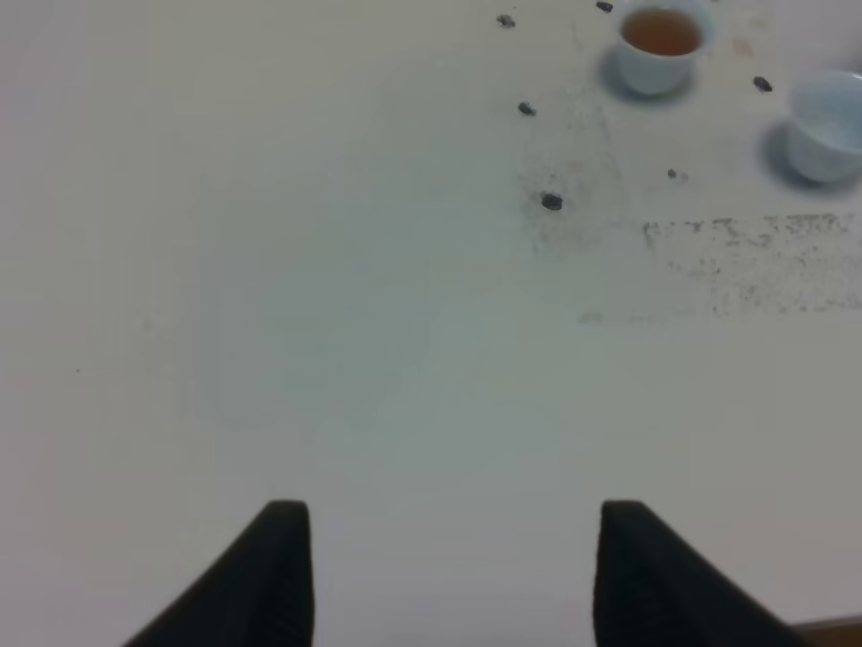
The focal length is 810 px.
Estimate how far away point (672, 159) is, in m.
0.452
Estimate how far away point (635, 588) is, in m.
0.103
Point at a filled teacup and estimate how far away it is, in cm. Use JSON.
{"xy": [659, 46], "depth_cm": 46.8}
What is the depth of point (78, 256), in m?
0.400
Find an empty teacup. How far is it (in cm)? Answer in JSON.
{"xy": [823, 123], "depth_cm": 44.5}
